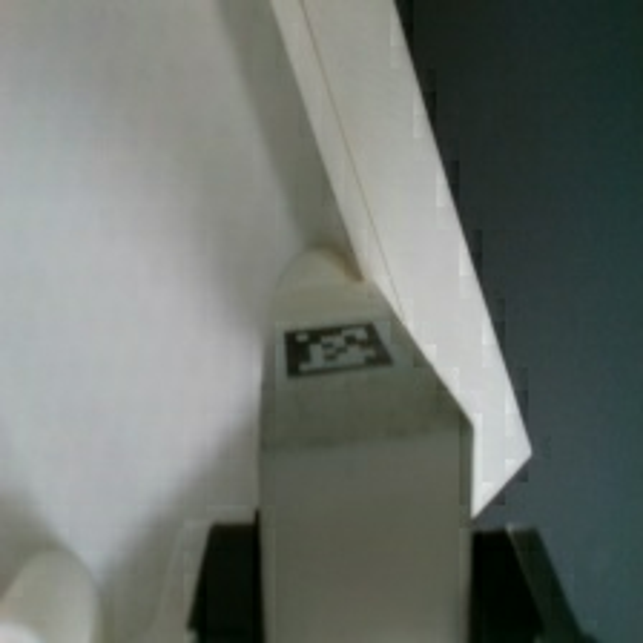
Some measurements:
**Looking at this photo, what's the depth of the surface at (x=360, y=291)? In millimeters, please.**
125 millimeters.

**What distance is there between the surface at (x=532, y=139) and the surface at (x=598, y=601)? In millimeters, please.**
101 millimeters.

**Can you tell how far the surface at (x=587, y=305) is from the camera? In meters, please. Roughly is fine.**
0.16 meters.

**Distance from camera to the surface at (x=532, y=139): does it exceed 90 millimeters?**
Yes.

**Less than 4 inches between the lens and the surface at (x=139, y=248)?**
No.

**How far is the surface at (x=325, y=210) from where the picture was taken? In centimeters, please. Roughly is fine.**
15 centimeters.

